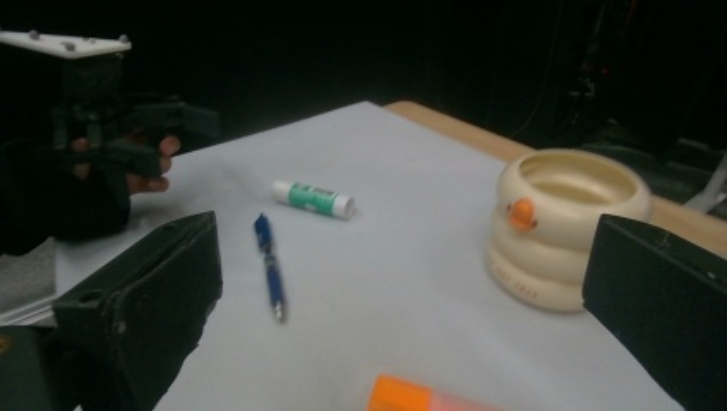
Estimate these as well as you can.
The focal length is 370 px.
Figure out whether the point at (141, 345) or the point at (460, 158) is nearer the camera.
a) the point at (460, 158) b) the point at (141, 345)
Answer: b) the point at (141, 345)
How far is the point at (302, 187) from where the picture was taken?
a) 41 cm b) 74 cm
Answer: a) 41 cm
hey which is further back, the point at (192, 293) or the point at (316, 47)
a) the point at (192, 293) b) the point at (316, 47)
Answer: b) the point at (316, 47)
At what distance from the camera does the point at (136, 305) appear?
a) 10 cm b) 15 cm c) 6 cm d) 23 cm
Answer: c) 6 cm
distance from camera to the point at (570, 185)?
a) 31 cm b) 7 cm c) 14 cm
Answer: a) 31 cm
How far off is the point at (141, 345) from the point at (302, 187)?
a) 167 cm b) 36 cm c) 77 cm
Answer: b) 36 cm
